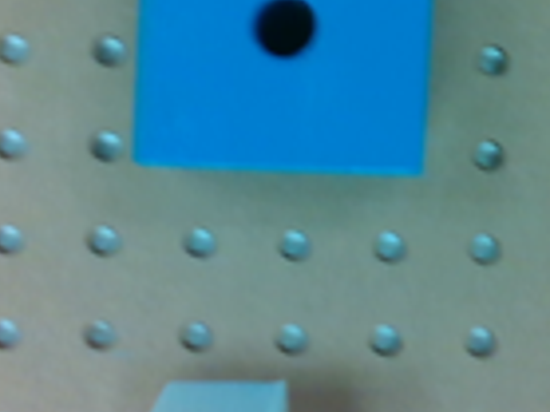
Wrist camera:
what is distance of pixel [215, 128] to the camera
[centimetres] Number only.

29.2

distance pixel [310, 207] and pixel [215, 128]
[centimetres] Number only.

4.4

What's the as-the-crow-flies distance from pixel [322, 69] to pixel [85, 156] in centimetres? Number only.

7.3

Please tell me the depth of pixel [330, 390] as seen from the camera. [centimetres] Number only.

33.0

So how far is pixel [544, 101] from pixel [298, 160] in centimetres? Number only.

7.2

What's the range from the camera to pixel [85, 156] in centimetres? Number only.

32.5

Say the depth of pixel [310, 207]. [centimetres] Number only.

32.4

